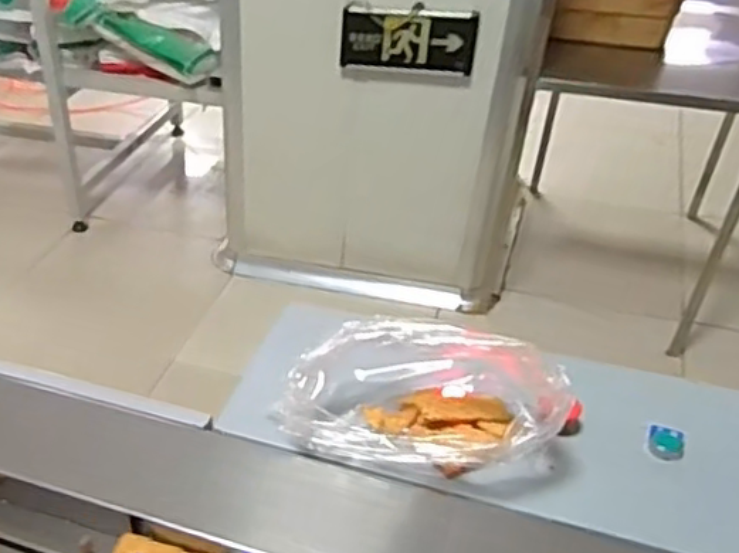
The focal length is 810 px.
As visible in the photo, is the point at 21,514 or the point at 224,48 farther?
the point at 224,48

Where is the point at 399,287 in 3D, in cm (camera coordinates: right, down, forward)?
(6.8, 4.2, 241.8)

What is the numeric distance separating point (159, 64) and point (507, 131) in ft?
3.062

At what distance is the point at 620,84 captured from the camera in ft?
7.452

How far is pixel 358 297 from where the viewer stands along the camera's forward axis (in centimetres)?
244.7

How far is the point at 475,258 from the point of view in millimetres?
2335

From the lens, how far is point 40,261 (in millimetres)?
2408

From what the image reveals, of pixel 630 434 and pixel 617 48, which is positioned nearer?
pixel 630 434

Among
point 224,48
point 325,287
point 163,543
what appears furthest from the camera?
point 325,287

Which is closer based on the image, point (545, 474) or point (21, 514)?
point (21, 514)

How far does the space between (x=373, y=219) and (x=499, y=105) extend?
449 millimetres

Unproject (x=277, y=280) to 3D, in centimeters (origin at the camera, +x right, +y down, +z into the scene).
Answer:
(-29.6, 1.8, 250.5)

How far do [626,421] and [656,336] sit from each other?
1.453 meters

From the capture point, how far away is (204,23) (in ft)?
7.424

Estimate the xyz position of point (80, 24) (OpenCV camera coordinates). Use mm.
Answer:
(-827, -706, 2283)

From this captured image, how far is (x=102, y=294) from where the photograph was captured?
100.00 inches

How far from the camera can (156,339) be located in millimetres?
2651

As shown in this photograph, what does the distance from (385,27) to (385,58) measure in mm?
73

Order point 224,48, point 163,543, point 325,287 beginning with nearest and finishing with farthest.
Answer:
point 163,543, point 224,48, point 325,287

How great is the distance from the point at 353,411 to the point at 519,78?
4.492 feet

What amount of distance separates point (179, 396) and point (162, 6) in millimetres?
1098

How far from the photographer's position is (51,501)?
72.1cm

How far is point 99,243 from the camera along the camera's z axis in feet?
8.390
